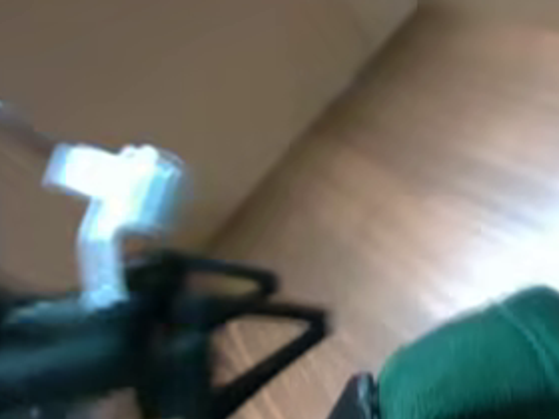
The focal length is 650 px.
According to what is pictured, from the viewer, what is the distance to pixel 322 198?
0.902 metres

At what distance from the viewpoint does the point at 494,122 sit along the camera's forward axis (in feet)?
2.509

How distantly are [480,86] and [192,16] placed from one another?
1.298 feet

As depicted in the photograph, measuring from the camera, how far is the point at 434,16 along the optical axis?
0.971m

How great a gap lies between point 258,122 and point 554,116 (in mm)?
451

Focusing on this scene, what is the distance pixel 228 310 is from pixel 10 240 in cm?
68.6

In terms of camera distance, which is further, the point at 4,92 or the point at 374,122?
the point at 374,122

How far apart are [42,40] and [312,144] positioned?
1.249 ft

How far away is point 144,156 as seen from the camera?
337mm

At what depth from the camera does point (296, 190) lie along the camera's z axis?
0.957 meters

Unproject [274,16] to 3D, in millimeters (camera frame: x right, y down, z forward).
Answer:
(-5, -278, 939)

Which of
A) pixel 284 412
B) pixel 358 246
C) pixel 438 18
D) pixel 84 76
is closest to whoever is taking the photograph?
pixel 284 412

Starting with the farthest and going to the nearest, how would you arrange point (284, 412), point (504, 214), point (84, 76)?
point (84, 76) > point (284, 412) > point (504, 214)

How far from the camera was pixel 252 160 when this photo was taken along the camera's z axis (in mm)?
1013

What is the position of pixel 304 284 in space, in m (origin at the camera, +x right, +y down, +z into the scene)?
(0.035, 0.093, 0.830)

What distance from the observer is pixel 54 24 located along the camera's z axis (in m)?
0.837

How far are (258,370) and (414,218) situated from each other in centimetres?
47.7

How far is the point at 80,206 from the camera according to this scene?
942mm

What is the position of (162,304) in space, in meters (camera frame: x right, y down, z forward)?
(-0.057, 0.048, 0.353)

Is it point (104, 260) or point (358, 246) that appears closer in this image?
point (104, 260)

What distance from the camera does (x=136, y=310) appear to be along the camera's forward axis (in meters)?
0.339

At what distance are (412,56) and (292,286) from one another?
1.281 feet

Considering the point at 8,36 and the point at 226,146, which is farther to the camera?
the point at 226,146
